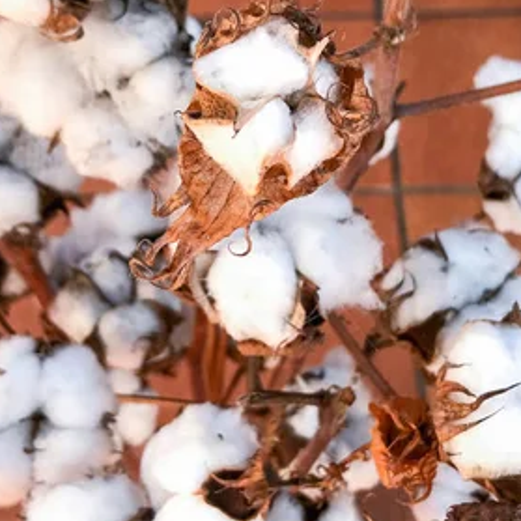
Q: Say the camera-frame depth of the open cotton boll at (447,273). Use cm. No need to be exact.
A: Roughly 64 centimetres from the viewpoint.
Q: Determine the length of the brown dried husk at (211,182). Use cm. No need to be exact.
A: I make the brown dried husk at (211,182) about 8 centimetres.
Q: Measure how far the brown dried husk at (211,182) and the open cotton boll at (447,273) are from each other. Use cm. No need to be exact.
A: Around 20 centimetres.
